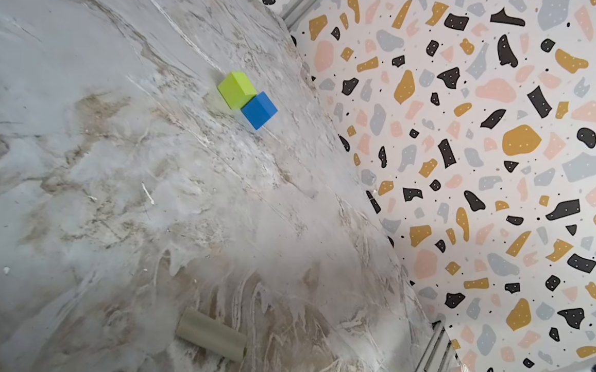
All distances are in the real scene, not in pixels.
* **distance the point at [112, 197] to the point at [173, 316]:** 3.7 inches
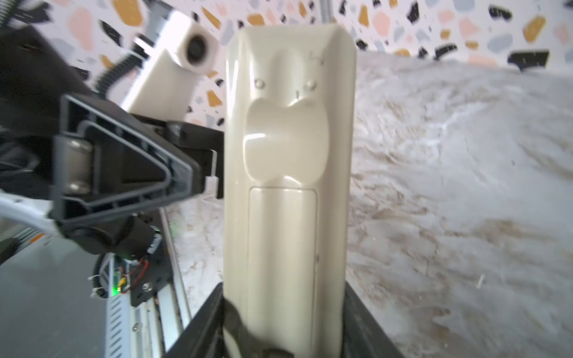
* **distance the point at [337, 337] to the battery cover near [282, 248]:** 1.5 inches
